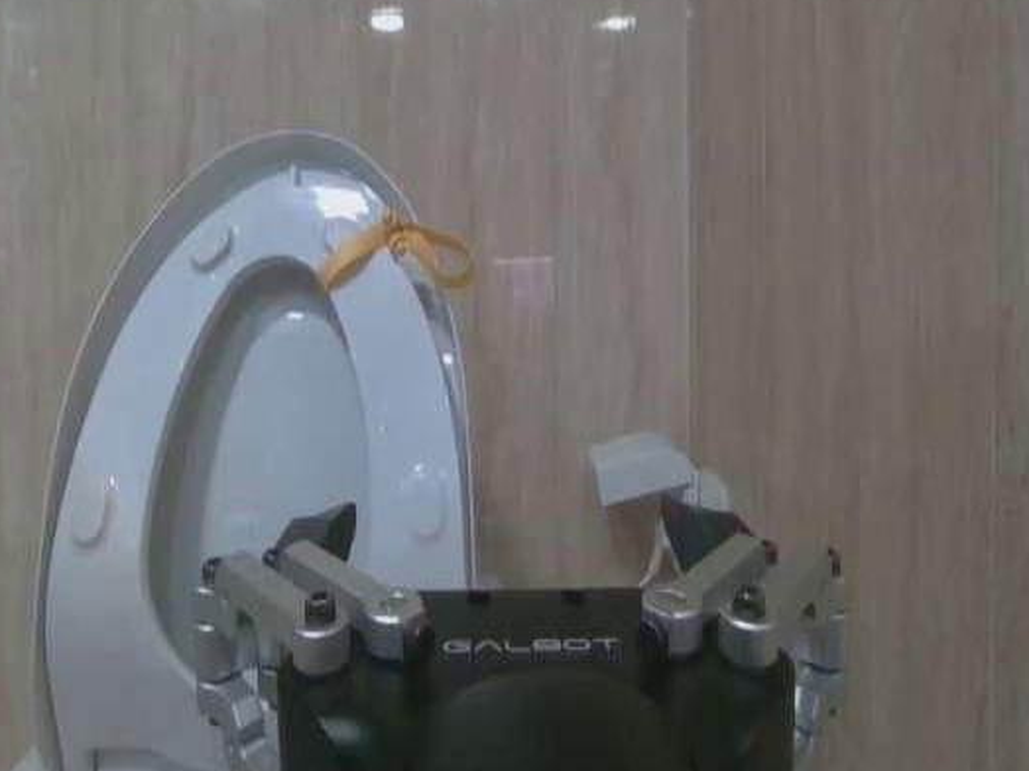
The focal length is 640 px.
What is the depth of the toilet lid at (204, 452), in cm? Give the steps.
Real span ≈ 38.6 cm
Edges: (54, 452), (467, 452)
Apparent span = 467 - 54 = 413 px
Distance = focal length * real span / apparent span = 640 * 38.6 / 413 = 59.8 cm
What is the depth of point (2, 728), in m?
0.87
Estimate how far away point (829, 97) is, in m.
0.52
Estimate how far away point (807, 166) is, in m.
0.56
